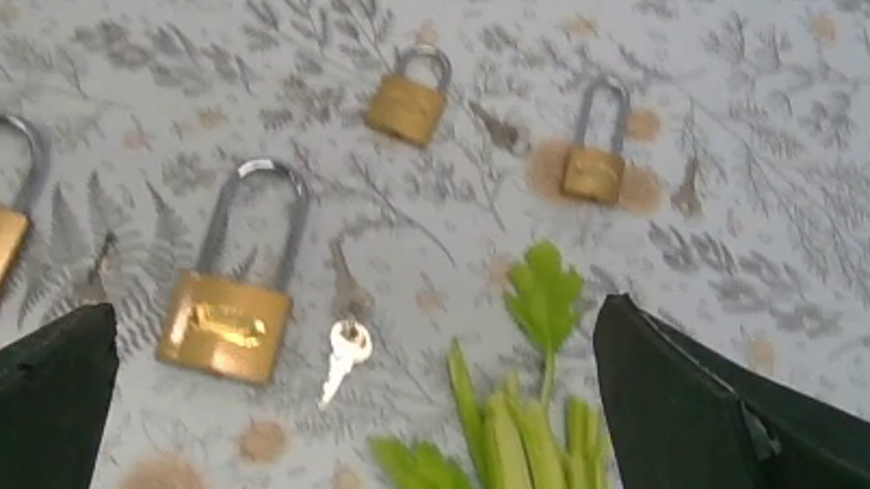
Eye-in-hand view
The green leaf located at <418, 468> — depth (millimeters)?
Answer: 396
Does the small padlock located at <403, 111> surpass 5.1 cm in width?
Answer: no
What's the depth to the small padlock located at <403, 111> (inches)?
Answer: 18
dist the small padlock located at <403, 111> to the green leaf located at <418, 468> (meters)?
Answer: 0.18
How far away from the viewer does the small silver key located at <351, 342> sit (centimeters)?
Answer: 43
